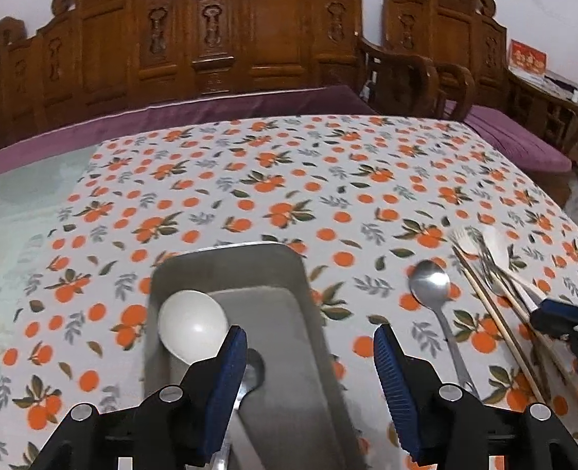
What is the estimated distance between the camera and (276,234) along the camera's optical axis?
1.146 feet

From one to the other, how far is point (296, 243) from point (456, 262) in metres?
0.180

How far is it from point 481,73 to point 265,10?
3.381 ft

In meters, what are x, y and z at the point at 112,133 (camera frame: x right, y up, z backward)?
(-0.584, 0.338, -0.890)

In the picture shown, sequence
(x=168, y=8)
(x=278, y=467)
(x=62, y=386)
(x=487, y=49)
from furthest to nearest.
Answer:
(x=487, y=49) → (x=168, y=8) → (x=62, y=386) → (x=278, y=467)

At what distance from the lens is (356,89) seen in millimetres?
1146

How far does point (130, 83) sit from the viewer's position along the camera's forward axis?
1.037 m

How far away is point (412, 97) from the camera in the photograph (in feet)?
2.540

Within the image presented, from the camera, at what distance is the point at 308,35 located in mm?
1066

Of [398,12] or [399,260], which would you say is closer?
[399,260]

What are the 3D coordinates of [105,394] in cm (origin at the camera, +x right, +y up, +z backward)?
(-15.4, -12.6, -20.4)

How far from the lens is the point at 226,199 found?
0.396 metres

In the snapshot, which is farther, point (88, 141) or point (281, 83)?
point (281, 83)

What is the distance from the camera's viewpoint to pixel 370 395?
212 millimetres

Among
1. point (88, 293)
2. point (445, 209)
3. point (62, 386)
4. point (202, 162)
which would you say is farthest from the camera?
point (202, 162)

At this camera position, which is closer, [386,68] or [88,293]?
[88,293]

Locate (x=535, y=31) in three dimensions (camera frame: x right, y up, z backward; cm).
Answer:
(129.5, 114.6, -104.7)

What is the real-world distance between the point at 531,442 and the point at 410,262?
28.3 cm

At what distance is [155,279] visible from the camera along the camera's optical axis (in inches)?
9.11

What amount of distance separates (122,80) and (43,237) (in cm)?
96.9

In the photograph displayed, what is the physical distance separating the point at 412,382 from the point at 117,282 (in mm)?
302

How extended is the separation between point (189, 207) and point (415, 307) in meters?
0.287

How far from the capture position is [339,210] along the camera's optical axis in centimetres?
38.3
